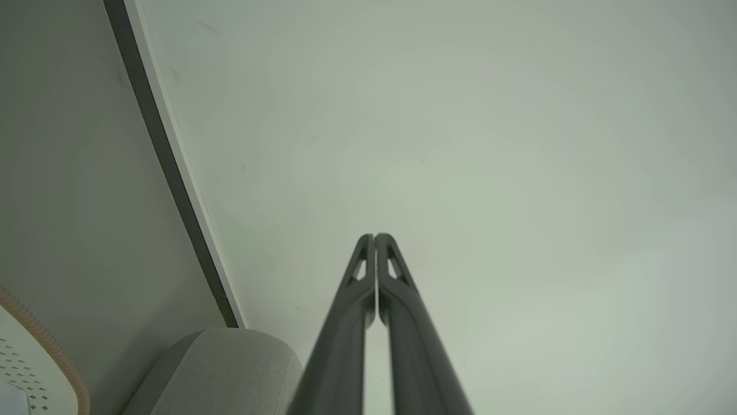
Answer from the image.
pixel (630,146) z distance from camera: 0.589 metres
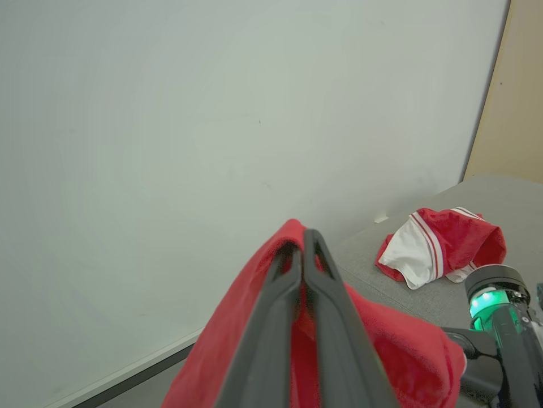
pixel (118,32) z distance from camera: 0.469 metres
